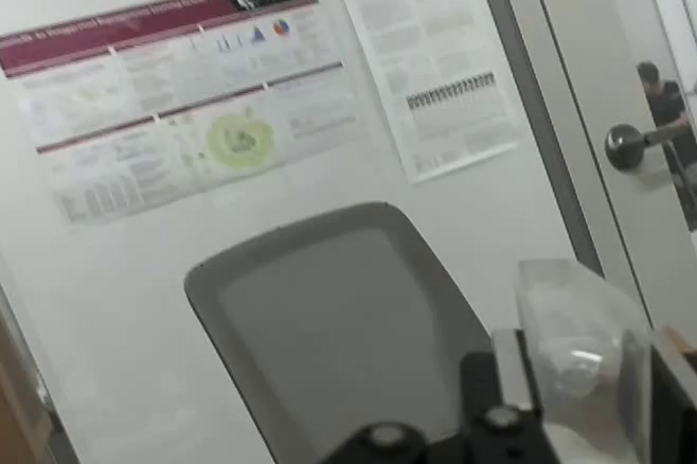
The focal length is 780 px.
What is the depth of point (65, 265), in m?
1.877
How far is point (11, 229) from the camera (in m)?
1.827
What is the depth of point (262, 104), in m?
2.005
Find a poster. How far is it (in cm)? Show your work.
Position in the image: (184, 91)
Edges: (30, 135), (338, 52)
Span in the image = √((338 − 30)² + (135 − 52)²) = 319 px
Physical span ≈ 77.8 cm
Depth = focal length × physical span ÷ span in the image = 780 × 77.8 ÷ 319 = 190.2 cm
